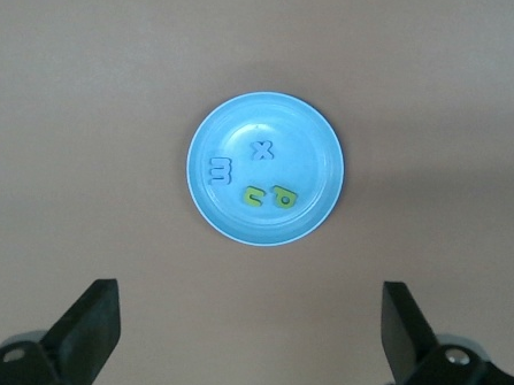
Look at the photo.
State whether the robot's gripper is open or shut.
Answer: The gripper is open, with its two fingers spread apart.
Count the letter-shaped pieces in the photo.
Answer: There are four letter-shaped pieces.
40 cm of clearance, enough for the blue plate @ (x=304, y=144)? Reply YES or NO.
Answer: YES
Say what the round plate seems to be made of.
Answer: The plate seems to be made of plastic.
